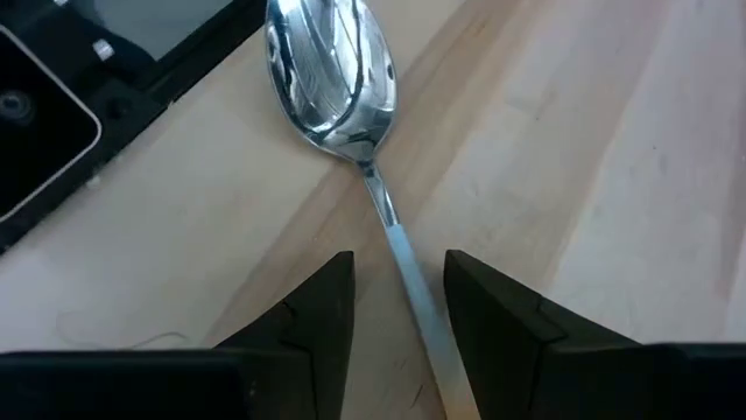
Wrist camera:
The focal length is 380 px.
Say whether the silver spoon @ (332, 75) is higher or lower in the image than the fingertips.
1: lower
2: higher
2
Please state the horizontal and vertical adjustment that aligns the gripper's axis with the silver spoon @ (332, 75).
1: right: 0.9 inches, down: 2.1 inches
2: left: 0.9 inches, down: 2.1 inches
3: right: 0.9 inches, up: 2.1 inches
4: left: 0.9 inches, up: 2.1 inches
4
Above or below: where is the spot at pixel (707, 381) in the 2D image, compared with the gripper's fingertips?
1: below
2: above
1
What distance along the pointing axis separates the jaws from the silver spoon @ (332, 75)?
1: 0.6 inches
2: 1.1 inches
2
